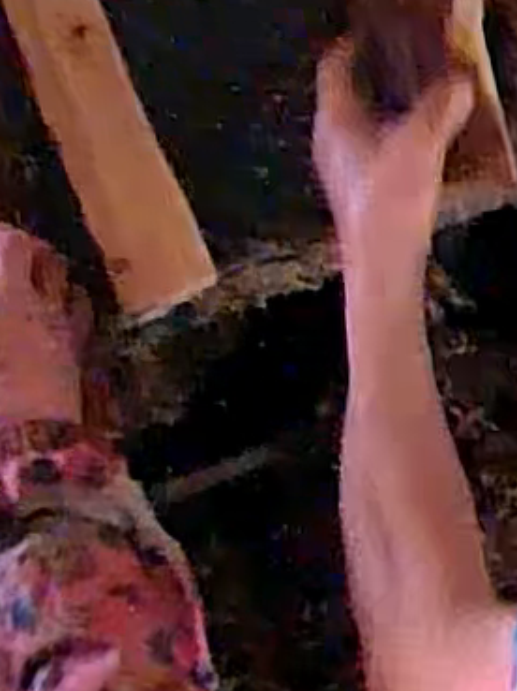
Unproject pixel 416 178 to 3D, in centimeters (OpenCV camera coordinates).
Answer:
(8.3, -8.8, 59.7)

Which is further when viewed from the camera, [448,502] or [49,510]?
[448,502]

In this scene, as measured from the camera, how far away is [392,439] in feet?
1.88

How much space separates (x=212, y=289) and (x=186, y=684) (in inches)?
11.33

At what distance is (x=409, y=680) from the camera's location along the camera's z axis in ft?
1.73

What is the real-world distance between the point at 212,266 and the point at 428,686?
0.901 ft

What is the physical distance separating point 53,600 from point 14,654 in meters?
0.02

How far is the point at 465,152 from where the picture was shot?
0.60m

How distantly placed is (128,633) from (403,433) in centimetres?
17.2

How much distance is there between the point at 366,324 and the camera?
586 mm

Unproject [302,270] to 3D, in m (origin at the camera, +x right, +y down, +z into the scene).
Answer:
(0.028, -0.047, 0.723)

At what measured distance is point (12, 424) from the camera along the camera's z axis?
20.63 inches

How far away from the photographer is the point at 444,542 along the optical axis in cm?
54.9

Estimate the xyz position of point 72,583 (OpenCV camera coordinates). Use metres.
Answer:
(-0.072, 0.092, 0.473)

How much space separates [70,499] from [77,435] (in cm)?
3.9

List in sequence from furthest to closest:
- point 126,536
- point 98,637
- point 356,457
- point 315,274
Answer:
1. point 315,274
2. point 356,457
3. point 126,536
4. point 98,637

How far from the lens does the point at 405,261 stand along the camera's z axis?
1.933ft

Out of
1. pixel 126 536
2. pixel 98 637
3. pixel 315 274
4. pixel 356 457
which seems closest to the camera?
pixel 98 637

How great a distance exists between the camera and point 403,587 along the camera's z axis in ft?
1.79

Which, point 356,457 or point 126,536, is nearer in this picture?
point 126,536

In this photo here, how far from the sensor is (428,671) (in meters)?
0.53

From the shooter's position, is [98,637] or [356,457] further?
[356,457]

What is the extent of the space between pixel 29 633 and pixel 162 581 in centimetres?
6.7
